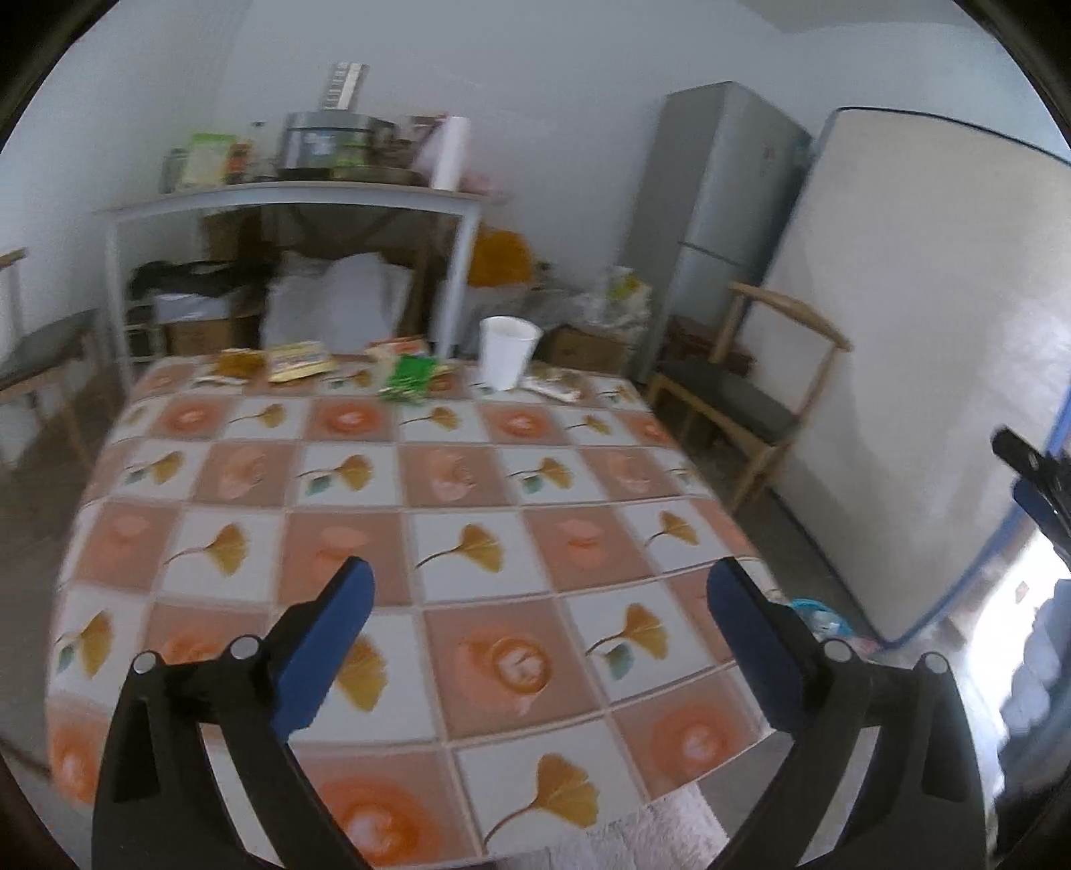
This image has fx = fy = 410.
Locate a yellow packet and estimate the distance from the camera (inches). column 298, row 362, 17.7 inches
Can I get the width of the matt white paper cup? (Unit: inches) 2.7 inches wide.
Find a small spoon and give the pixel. The camera can't see the small spoon from here.
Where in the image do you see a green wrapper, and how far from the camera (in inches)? column 410, row 379, 18.4 inches
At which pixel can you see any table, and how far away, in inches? column 416, row 509, 13.0 inches
